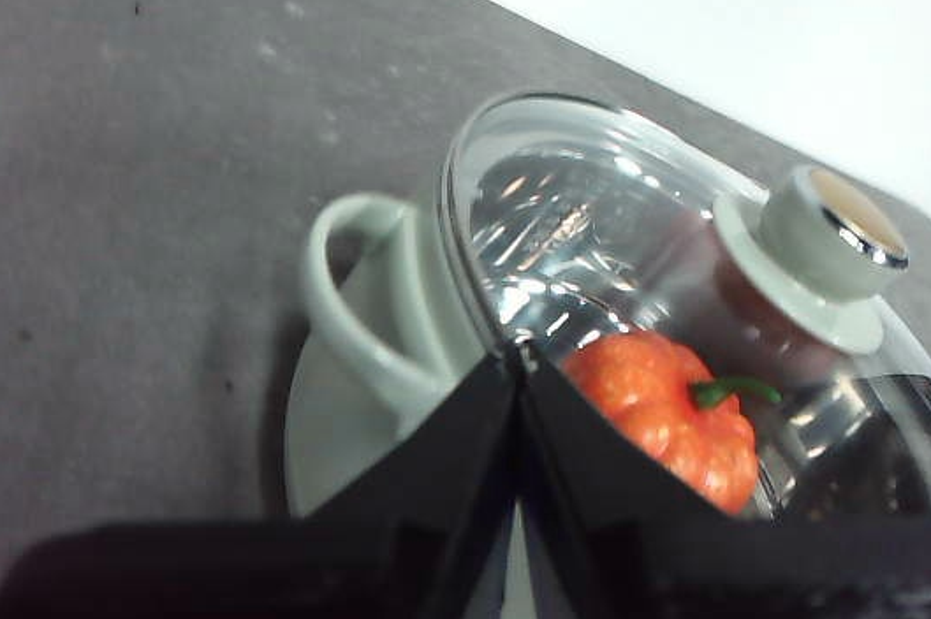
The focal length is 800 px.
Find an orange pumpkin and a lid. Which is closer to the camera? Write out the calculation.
Orange pumpkin: pixel (660, 407), depth ~ 28.3 cm
Lid: pixel (643, 241), depth ~ 38.2 cm
Depths: 28.3 < 38.2
Closer to the camera: orange pumpkin
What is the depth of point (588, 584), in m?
0.073
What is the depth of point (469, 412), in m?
0.102
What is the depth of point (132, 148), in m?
0.385
